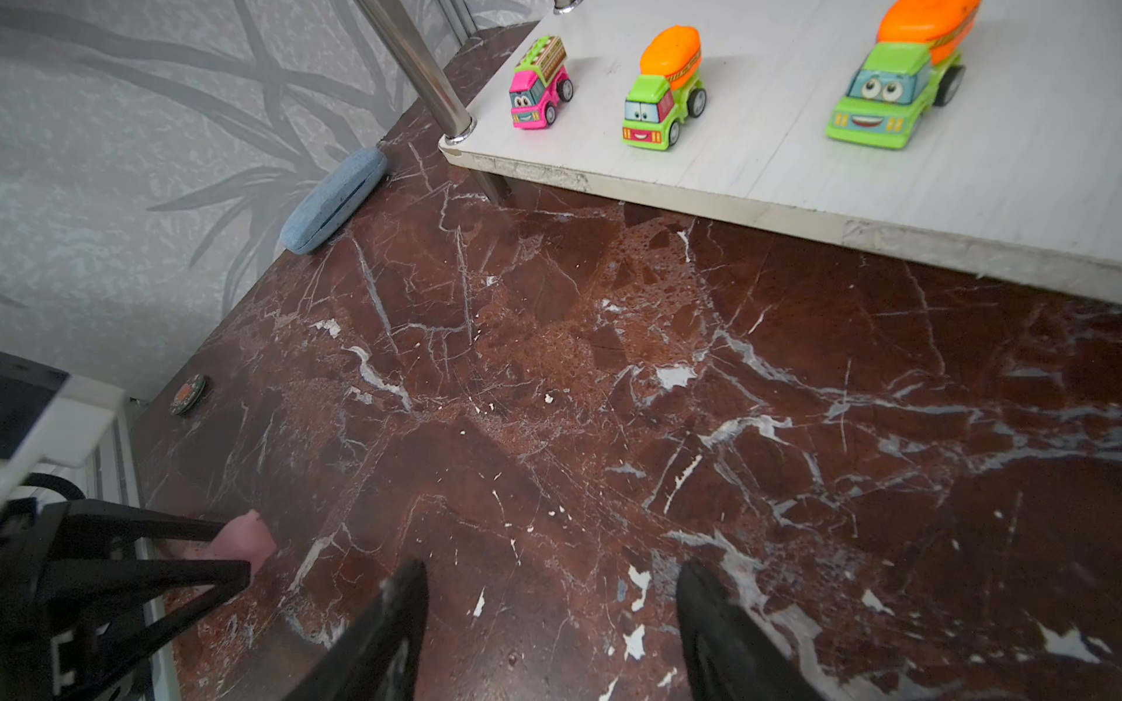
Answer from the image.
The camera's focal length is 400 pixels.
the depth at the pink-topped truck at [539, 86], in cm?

Approximately 26.3cm.

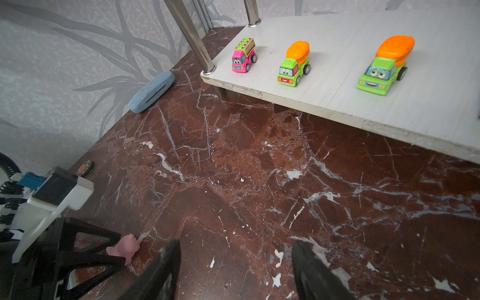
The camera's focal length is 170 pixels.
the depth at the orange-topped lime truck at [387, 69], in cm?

Approximately 16.7cm.

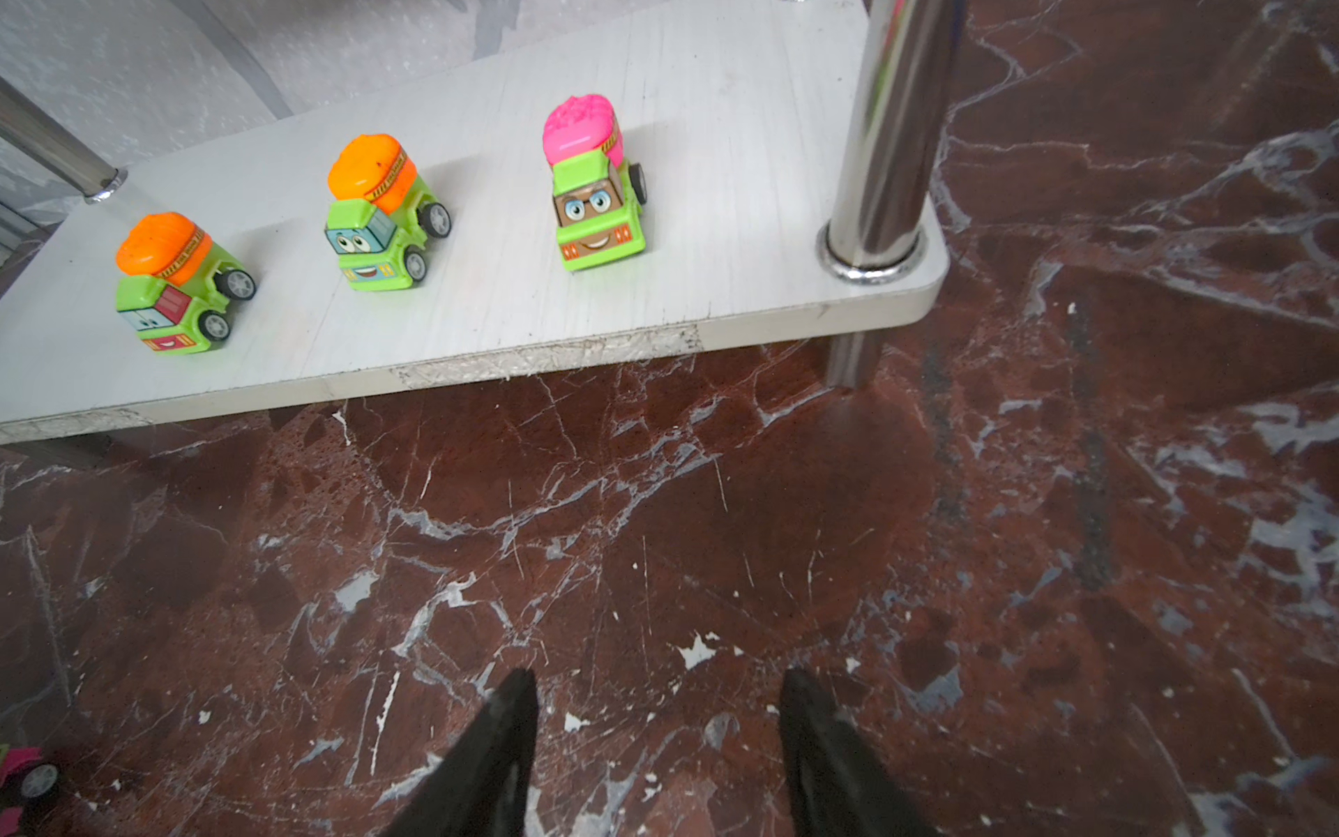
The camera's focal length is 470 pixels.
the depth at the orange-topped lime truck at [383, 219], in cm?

Approximately 17.6cm.

